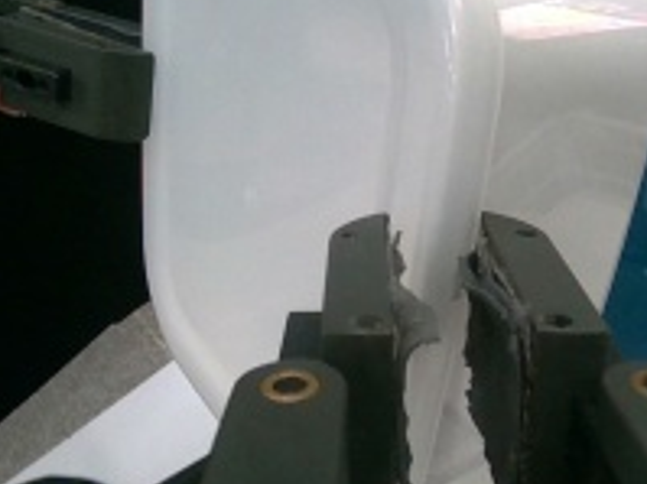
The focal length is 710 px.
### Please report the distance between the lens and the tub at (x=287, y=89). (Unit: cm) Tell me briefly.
Close to 14.4 centimeters.

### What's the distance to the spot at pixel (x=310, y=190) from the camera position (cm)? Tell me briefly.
Looks like 14.6 centimeters.

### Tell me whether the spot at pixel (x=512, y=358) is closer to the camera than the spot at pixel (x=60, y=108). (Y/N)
Y

